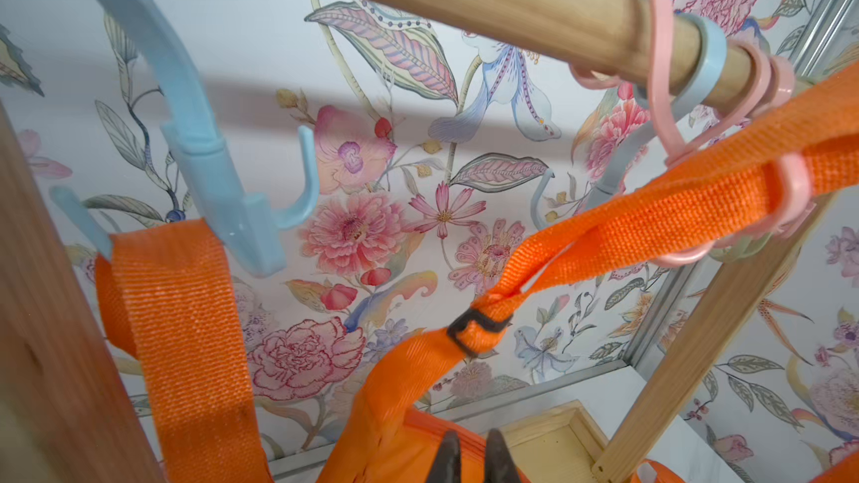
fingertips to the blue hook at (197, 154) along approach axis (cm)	3.0
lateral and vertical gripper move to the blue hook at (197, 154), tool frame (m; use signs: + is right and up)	[-0.074, 0.071]
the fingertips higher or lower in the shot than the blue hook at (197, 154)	lower
